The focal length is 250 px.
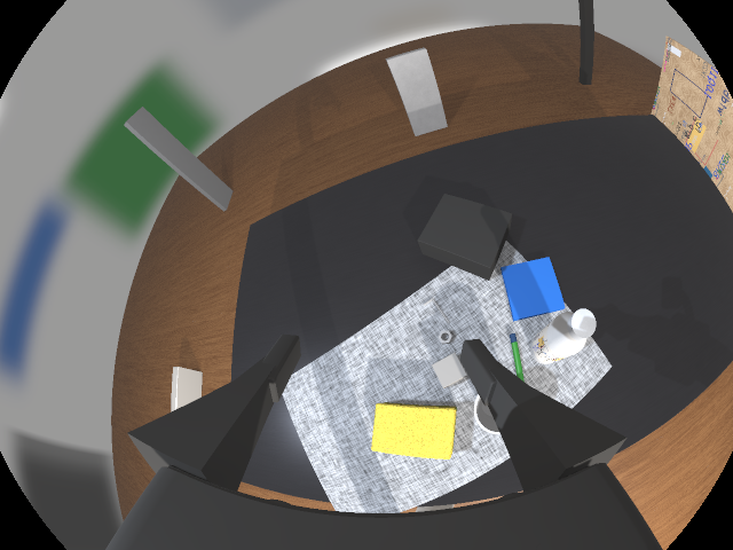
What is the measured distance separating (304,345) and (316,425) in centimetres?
15.6

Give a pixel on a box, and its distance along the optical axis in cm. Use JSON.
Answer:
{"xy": [466, 235], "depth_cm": 38.0}

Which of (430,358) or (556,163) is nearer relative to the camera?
(430,358)

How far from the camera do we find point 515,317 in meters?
0.334

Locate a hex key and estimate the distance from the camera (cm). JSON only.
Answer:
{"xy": [438, 308], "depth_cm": 39.7}

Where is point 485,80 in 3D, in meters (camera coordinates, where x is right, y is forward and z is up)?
(1.051, 1.604, 1.721)

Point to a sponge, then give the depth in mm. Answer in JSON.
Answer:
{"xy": [415, 430], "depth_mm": 295}

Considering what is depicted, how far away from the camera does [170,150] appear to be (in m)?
1.531

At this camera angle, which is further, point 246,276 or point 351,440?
point 246,276

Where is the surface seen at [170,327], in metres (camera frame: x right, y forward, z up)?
(-1.814, 1.812, -0.481)

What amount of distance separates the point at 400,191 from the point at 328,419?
0.483m

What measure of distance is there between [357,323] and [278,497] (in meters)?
1.186

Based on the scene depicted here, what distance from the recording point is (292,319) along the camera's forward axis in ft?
1.659

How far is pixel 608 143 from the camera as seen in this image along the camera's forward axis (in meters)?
0.366

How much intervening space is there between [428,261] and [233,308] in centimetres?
148.9

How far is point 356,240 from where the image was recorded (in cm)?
52.7

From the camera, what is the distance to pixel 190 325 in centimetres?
166.3

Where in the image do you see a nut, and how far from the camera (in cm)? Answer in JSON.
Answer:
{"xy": [448, 334], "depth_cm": 36.6}

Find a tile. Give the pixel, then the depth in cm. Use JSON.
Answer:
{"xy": [531, 289], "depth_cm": 33.9}

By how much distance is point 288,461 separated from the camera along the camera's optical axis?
372 millimetres

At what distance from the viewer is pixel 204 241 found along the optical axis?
2117 millimetres

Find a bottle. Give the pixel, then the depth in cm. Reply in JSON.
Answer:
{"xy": [562, 336], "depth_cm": 20.5}

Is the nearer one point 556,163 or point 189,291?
point 556,163
